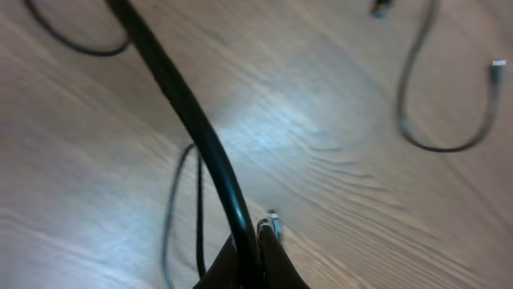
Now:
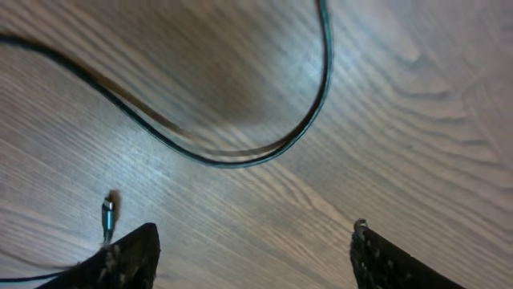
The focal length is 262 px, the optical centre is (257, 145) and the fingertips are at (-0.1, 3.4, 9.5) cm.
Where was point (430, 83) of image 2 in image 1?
[328, 143]
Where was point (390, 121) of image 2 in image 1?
[310, 166]
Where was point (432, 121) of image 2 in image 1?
[335, 164]
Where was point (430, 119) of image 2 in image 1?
[333, 163]
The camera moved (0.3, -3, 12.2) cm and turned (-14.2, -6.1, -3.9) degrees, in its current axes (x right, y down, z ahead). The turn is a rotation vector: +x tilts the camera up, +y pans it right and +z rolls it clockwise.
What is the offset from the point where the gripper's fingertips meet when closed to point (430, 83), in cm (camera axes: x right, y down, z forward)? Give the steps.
In image 1: (328, 143)
Lens distortion: small
Without the rotation = (328, 143) rotated by (14.2, 6.1, 3.9) degrees = (364, 82)
Parallax in x = 364 - 430 = -66 px
Pixels from centre = 364 - 257 = 107 px
Depth = (focal length · move right - pixels from centre · move ahead) / parallax = (262 · 0.3 - 107 · 12.2) / (-66) = (78.6 - 1305.4) / (-66) = -1226.8 / (-66) = 18.6 cm
Right of the camera = (x - centre x) · depth / focal length = (430 - 257) · 18.6 / 262 = 12.3 cm
Down from the camera = (y - centre y) · depth / focal length = (83 - 145) · 18.6 / 262 = -4.4 cm
From the fingertips = (right, down, depth) - fingertips = (12.3, -4.4, 18.6) - (-0.1, 3.4, 9.5) = (12.4, -7.8, 9.1) cm
If I closed now, would that point be between the fingertips? no
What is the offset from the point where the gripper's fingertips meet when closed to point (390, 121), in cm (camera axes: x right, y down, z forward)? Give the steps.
In image 1: (310, 166)
Lens distortion: small
Without the rotation = (310, 166) rotated by (14.2, 6.1, 3.9) degrees = (341, 105)
Parallax in x = 341 - 390 = -49 px
Pixels from centre = 341 - 257 = 84 px
Depth = (focal length · move right - pixels from centre · move ahead) / parallax = (262 · 0.3 - 84 · 12.2) / (-49) = (78.6 - 1024.8) / (-49) = -946.2 / (-49) = 19.3 cm
Right of the camera ≈ 10.0 cm
Down from the camera ≈ -1.7 cm
From the fingertips = (right, down, depth) - fingertips = (10.0, -1.7, 19.3) - (-0.1, 3.4, 9.5) = (10.1, -5.1, 9.8) cm
If I closed now, would that point be between the fingertips? no
